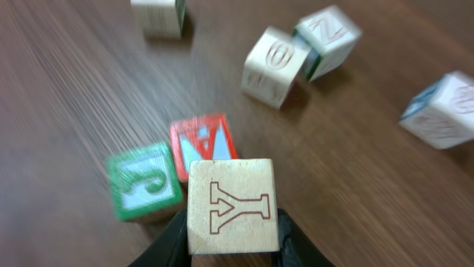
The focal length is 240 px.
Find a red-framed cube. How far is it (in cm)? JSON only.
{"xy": [201, 138], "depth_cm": 12.1}
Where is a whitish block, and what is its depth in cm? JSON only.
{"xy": [438, 115], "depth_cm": 13.9}
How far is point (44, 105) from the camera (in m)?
0.155
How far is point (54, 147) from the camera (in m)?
0.145
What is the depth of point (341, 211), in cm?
13.9
